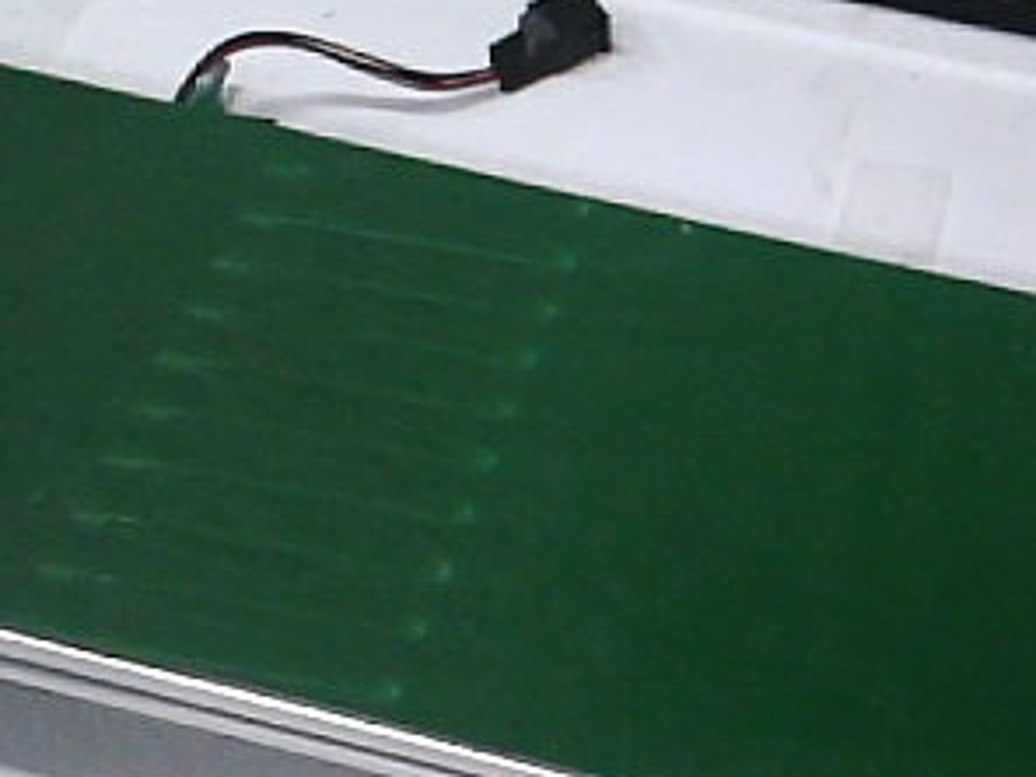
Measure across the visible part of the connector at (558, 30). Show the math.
Real size ≈ 3.9 cm
Edge pixels: (492, 61), (604, 10)
Size in pixels = √((604 − 492)² + (61 − 10)²) = 123 px
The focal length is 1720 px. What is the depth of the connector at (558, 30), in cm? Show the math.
Distance from the camera = focal length × real size / size in pixels = 1720 × 3.9 / 123 = 54.5 cm
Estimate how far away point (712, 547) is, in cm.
36.2
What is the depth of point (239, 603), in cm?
35.0
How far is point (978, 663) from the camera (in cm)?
34.9
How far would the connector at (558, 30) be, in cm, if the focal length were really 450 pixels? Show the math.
Distance from the camera = focal length × real size / size in pixels = 450 × 3.9 / 123 = 14.3 cm
